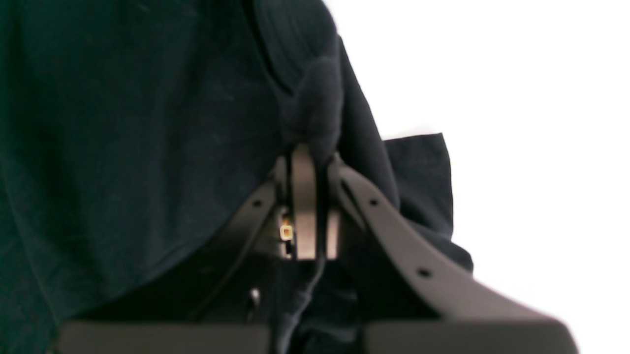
What distance is the spot at column 394, row 255 from the camera at, in centimetres? Reply in plain English.
The estimated depth of the spot at column 394, row 255 from the camera is 6.1 cm.
What distance is the spot at column 93, row 210 from the camera at, in centimetres? Reply in plain English.
The estimated depth of the spot at column 93, row 210 from the camera is 16.5 cm.
What distance is the spot at column 202, row 119 from the camera at, in centimetres? Reply in plain English.
The estimated depth of the spot at column 202, row 119 from the camera is 16.2 cm.
What distance is the spot at column 220, row 84 from the camera at, in centimetres? Reply in plain English.
The estimated depth of the spot at column 220, row 84 from the camera is 15.9 cm.
What distance is the spot at column 217, row 170 from the camera at, in centimetres? Reply in plain English.
The estimated depth of the spot at column 217, row 170 from the camera is 16.3 cm.
What distance is the spot at column 236, row 182 from the camera at, in centimetres? Reply in plain English.
The estimated depth of the spot at column 236, row 182 from the camera is 16.2 cm.
depth of the spot at column 218, row 132
Give it in centimetres. Reply in plain English.
The range from the camera to the spot at column 218, row 132 is 16.2 cm.
Estimate, in the real 3D scene, the distance from the spot at column 394, row 255 to the spot at column 93, row 210. Give it in centimetres. Reply in plain English.
The actual distance between the spot at column 394, row 255 and the spot at column 93, row 210 is close to 18.6 cm.
